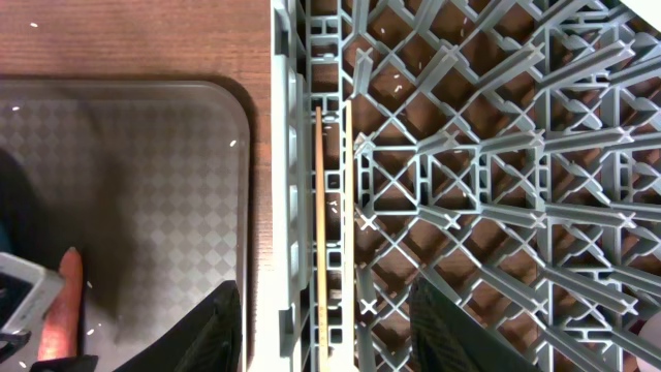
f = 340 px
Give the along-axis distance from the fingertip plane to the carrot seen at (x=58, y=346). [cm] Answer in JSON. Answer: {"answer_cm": 13}
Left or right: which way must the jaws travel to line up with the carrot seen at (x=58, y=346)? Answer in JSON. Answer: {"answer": "left"}
